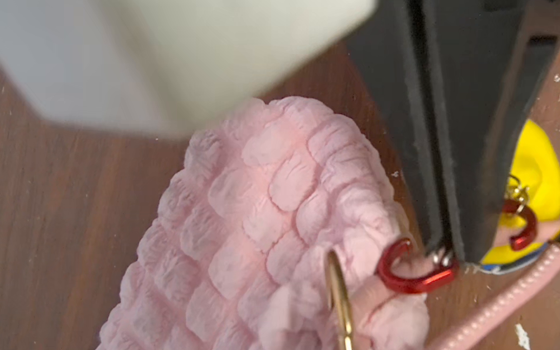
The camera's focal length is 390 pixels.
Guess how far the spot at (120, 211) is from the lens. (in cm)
31.4 cm
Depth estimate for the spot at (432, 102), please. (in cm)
9.3 cm
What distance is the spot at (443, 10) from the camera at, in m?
0.076 m
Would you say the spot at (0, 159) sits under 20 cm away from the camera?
No
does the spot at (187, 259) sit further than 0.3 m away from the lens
No
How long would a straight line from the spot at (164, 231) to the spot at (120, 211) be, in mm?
116 mm
